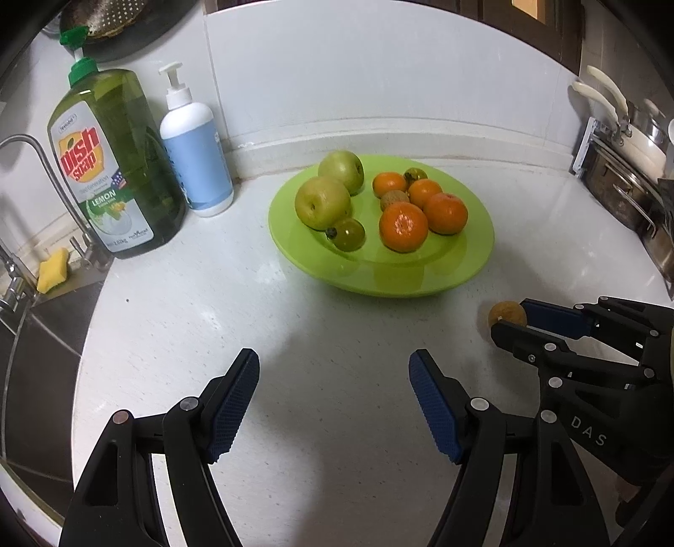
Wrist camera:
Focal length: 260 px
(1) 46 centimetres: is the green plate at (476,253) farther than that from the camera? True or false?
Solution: False
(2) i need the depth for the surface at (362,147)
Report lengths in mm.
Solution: About 324 millimetres
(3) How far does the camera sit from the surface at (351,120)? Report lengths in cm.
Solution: About 30.1 centimetres
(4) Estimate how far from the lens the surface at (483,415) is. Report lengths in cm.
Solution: About 6.6 centimetres
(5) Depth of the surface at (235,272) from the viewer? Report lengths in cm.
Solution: About 21.9 centimetres
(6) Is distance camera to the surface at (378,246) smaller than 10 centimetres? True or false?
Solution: False
